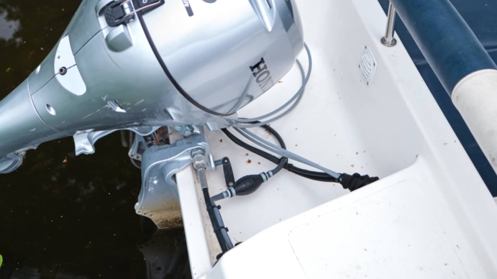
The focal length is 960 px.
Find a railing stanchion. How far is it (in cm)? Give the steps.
Pixel: (390, 27)
Edges: (388, 47), (391, 2)
Apparent size = √((391 − 388)² + (47 − 2)²) = 45 px
Real size ≈ 9.9 cm
Distance = focal length × real size ÷ apparent size = 960 × 9.9 ÷ 45 = 211.2 cm
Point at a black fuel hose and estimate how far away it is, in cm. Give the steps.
Pixel: (302, 172)
Edges: (223, 130), (375, 182)
Apparent size = √((375 − 223)² + (182 − 130)²) = 161 px
Real size ≈ 36.0 cm
Distance = focal length × real size ÷ apparent size = 960 × 36.0 ÷ 161 = 214.7 cm
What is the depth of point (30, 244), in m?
2.568
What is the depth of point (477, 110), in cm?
167.0
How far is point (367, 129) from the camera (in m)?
2.246
